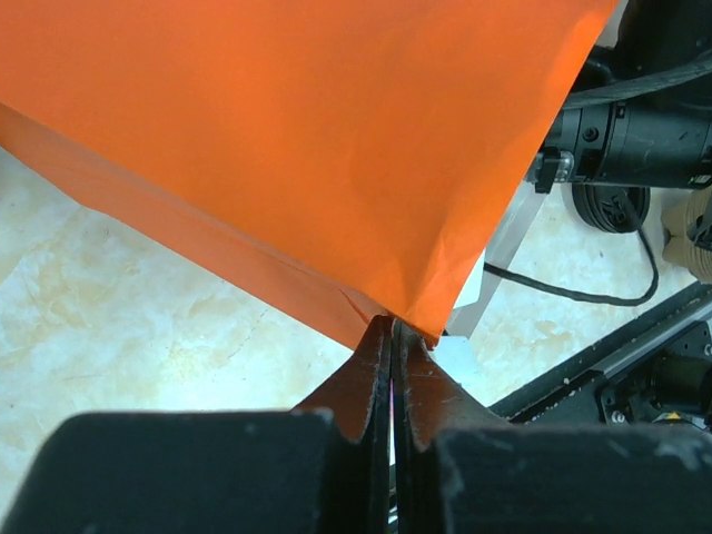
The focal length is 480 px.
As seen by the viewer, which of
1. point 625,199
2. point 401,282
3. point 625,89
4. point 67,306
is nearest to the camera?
point 401,282

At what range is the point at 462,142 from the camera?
0.127 meters

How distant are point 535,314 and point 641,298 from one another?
0.516 ft

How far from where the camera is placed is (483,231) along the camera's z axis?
0.123 metres

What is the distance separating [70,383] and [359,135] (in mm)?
274

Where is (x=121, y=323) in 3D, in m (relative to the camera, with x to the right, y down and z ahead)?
(-0.150, 0.036, 0.320)

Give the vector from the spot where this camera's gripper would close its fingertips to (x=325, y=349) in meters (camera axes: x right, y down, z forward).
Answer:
(-0.035, 0.044, 0.225)

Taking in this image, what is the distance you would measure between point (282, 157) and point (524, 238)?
36.7 centimetres

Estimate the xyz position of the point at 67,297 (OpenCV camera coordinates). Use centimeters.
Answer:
(-17.7, 1.9, 30.8)

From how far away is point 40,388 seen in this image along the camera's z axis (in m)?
0.303

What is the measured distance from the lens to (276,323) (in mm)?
358

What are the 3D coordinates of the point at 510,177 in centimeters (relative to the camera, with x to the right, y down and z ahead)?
(4.1, -2.4, 12.4)

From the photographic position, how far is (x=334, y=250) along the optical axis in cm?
12.5

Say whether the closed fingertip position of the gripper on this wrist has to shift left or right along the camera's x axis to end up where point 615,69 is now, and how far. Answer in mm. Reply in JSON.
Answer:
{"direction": "right", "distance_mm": 85}

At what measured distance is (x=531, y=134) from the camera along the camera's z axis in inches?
4.97

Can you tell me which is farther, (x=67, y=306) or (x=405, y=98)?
(x=67, y=306)

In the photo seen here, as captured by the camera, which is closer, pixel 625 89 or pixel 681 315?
pixel 625 89

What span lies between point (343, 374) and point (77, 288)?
272mm

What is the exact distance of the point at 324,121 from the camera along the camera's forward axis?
0.132 m

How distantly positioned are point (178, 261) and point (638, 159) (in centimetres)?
27.8

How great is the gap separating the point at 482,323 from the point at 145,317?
0.274 metres

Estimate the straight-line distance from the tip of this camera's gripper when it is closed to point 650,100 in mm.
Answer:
133

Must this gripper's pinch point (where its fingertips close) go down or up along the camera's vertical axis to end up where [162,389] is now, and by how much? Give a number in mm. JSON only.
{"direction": "down", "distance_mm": 63}

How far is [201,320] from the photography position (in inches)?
13.34

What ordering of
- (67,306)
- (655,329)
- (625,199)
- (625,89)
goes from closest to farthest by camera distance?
(625,89)
(67,306)
(625,199)
(655,329)

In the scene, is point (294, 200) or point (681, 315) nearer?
point (294, 200)

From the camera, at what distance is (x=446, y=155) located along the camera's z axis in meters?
0.127
